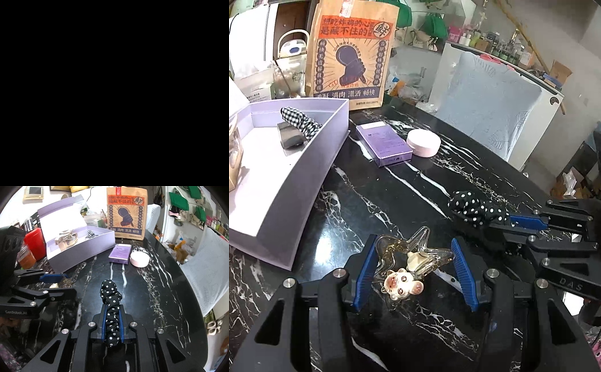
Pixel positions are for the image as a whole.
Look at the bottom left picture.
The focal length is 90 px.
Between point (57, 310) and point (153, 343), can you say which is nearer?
point (153, 343)

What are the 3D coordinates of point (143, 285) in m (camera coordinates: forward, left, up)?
(0.179, -0.065, -0.004)

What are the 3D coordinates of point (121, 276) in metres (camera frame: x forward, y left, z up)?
(0.198, -0.020, 0.015)

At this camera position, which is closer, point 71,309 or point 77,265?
point 71,309

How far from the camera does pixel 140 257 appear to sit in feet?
0.679

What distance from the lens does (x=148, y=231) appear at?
42.8 centimetres

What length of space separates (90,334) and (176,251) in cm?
214.9

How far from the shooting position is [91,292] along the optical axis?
17.6 centimetres

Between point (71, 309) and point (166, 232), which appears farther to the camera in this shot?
point (166, 232)

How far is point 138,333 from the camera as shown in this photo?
65mm

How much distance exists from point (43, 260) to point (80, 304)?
1.074 feet

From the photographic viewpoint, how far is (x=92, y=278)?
20.1 cm

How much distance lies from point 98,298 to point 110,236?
0.205 m

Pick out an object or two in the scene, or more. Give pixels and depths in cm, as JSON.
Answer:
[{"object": "polka-dot scrunchie", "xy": [111, 299], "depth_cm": 11.3}, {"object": "table", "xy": [157, 286], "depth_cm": 17.5}, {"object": "purple carton", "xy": [121, 252], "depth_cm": 23.6}]

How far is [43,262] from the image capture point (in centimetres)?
28.9

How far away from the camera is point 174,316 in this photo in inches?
5.02

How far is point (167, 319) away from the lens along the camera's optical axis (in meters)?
0.126

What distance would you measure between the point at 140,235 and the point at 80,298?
1.062 feet
